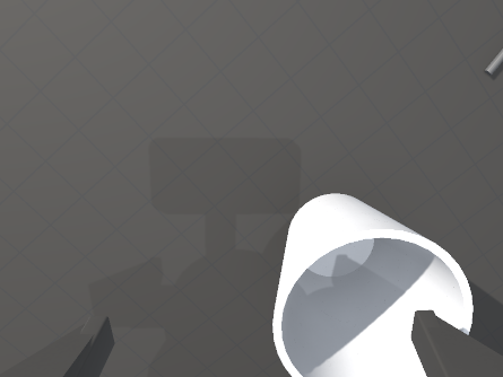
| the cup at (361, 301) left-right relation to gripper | Right. |
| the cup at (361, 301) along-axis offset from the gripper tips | 69 mm. |
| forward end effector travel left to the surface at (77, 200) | 102 mm. |
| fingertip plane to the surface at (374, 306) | 62 mm. |
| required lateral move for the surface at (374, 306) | Right. |
